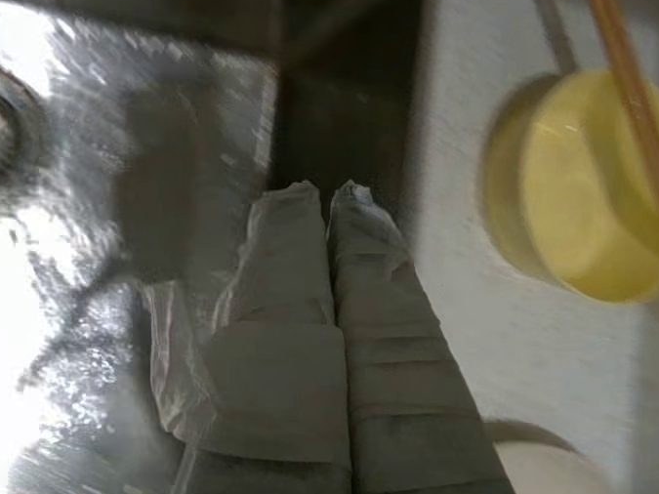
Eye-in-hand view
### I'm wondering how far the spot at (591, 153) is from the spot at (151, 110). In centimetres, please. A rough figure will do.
Close to 32 centimetres.

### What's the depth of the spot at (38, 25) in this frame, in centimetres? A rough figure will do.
Its depth is about 46 centimetres.

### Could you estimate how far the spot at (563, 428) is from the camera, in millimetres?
Its depth is about 371 millimetres.

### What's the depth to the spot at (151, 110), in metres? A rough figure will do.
Around 0.50 metres.

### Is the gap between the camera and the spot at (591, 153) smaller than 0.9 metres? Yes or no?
Yes.

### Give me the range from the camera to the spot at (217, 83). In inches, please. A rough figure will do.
Depth: 21 inches.

